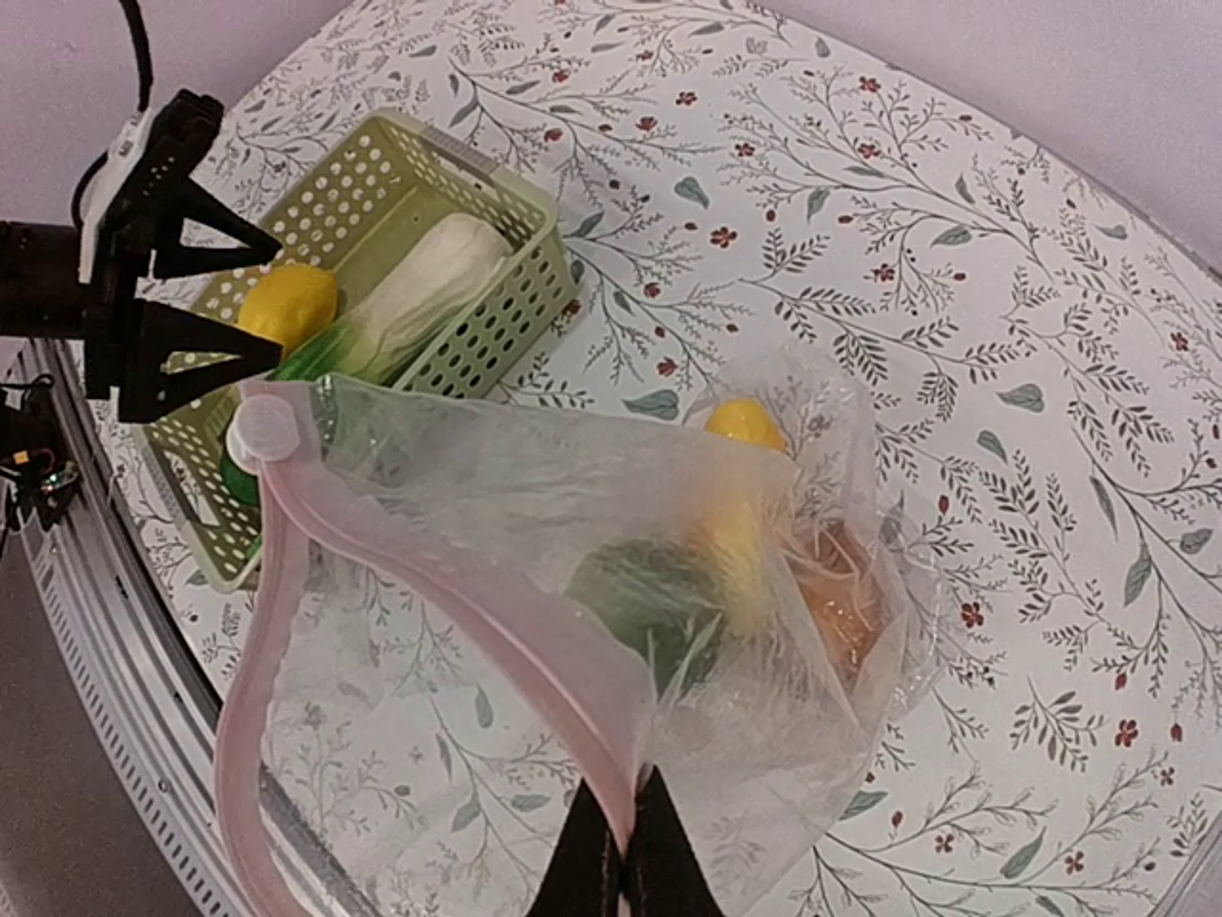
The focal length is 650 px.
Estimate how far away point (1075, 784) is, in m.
0.265
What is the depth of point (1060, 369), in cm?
33.4
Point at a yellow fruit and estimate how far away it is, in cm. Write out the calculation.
Location: (737, 432)
Edges: (712, 411), (780, 429)
Apparent size = sqrt((780 - 712)**2 + (429 - 411)**2) = 70 px
True size ~ 3.8 cm
Depth = focal length * true size / apparent size = 650 * 3.8 / 70 = 35.3 cm
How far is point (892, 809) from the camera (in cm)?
28.8
